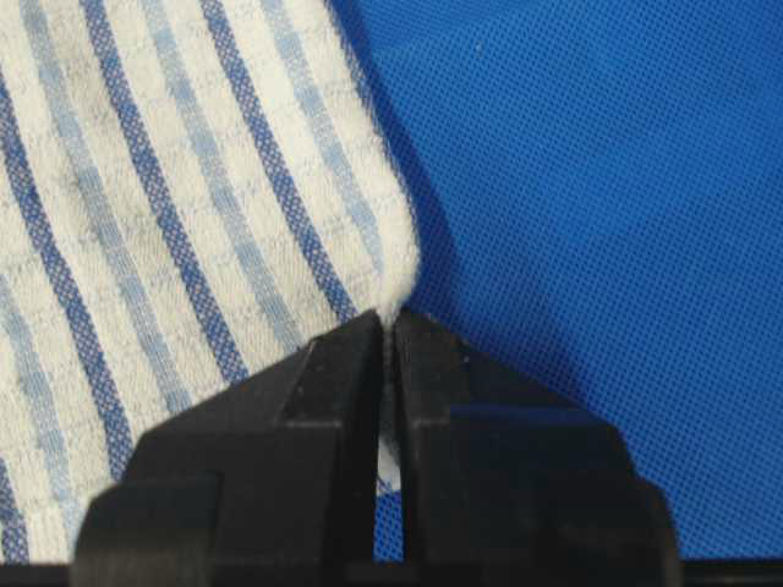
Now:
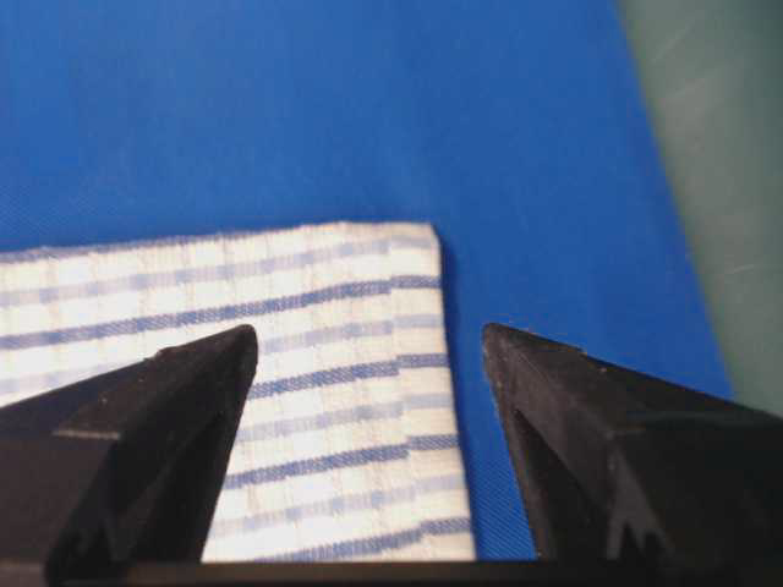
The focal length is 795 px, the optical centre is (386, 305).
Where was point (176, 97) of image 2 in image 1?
out of view
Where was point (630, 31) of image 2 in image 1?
out of view
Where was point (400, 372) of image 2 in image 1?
out of view
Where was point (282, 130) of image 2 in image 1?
out of view
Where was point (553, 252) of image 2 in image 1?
out of view
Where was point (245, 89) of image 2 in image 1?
out of view
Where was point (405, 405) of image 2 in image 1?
out of view
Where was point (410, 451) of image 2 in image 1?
out of view
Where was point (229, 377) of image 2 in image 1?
on the gripper
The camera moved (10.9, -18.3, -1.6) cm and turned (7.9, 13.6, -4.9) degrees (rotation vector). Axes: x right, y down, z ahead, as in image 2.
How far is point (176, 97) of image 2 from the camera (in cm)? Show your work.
In image 1: out of view, so can't triangulate
Depth ≈ 27.0 cm
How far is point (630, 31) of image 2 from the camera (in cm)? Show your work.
In image 1: out of view, so can't triangulate
Depth ≈ 31.2 cm
